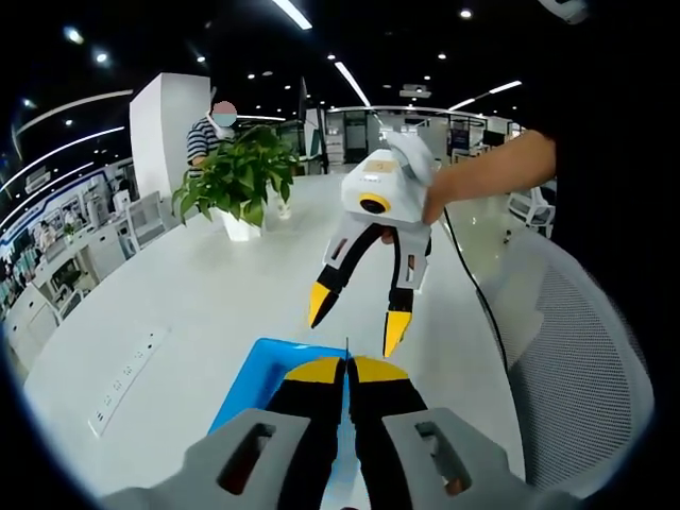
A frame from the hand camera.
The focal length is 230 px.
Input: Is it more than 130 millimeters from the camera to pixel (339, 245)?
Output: Yes.
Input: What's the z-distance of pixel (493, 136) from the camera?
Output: About 3503 millimeters from the camera.
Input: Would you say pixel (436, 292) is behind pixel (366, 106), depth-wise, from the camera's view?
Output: No.
